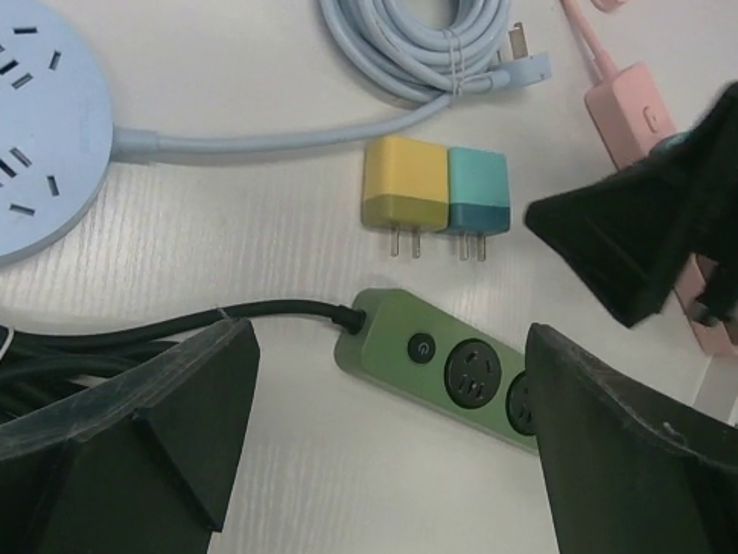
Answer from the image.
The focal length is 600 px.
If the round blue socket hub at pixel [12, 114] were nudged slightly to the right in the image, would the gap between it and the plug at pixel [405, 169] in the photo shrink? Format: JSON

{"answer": "yes"}

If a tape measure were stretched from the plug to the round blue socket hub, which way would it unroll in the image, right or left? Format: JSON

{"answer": "left"}

